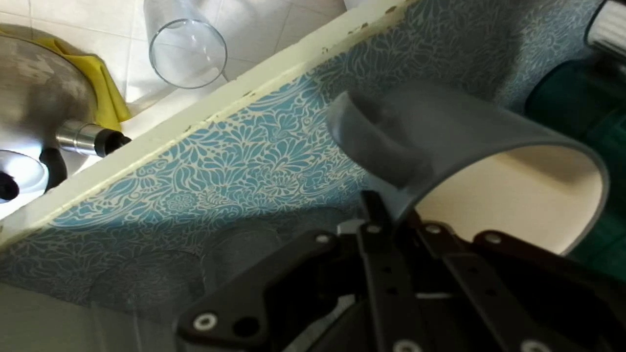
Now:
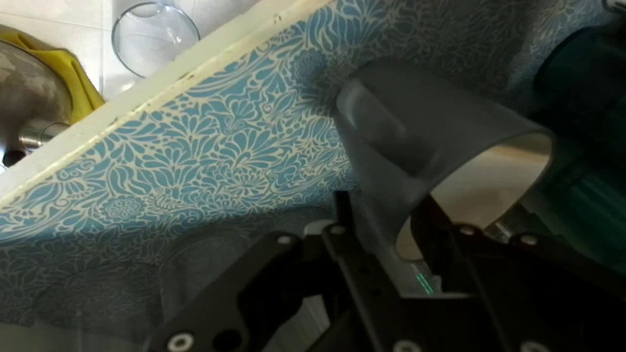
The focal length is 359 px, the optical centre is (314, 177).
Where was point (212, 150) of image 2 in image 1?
[258, 155]
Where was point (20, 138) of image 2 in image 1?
[57, 137]
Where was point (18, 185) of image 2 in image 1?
[106, 178]
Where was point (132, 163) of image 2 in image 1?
[195, 164]
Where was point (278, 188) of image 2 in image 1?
[305, 190]
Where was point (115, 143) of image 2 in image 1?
[186, 146]
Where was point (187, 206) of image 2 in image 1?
[230, 202]
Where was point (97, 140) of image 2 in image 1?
[173, 144]
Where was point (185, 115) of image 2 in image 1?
[242, 125]
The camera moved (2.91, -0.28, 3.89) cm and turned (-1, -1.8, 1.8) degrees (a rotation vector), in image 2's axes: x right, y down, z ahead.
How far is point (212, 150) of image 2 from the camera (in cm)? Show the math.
Same point in image 1: (258, 155)
Lens distortion: small
Without the rotation = (258, 155) rotated by (1, 1.8, -1.8) degrees = (269, 150)
Parallax in x = 269 - 212 = 57 px
Pixels from centre = 269 - 314 = -45 px
Depth = (focal length · move right - pixels from centre · move ahead) / parallax = (359 · 2.91 - (-45) · 3.89) / 57 = (1044.69 - (-175.05)) / 57 = 1219.74 / 57 = 21.4 cm
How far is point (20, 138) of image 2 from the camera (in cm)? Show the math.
Same point in image 1: (57, 137)
Lens distortion: small
Without the rotation = (57, 137) rotated by (1, 1.8, -1.8) degrees = (72, 139)
Parallax in x = 72 - 20 = 52 px
Pixels from centre = 72 - 314 = -242 px
Depth = (focal length · move right - pixels from centre · move ahead) / parallax = (359 · 2.91 - (-242) · 3.89) / 52 = (1044.69 - (-941.38)) / 52 = 1986.07 / 52 = 38.2 cm
